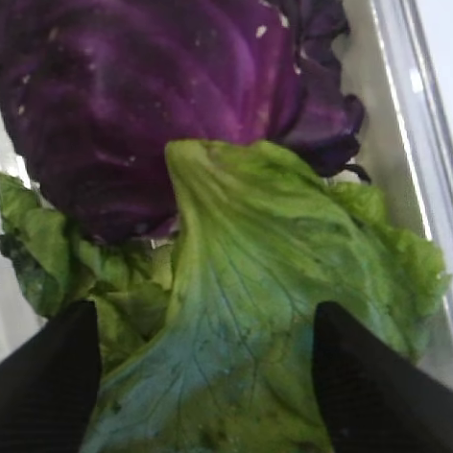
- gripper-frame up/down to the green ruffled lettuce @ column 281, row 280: 0.5 centimeters up
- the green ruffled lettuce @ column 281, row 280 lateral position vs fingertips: 2.2 centimeters to the right
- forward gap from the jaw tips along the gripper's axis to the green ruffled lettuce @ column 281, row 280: 2.0 centimeters
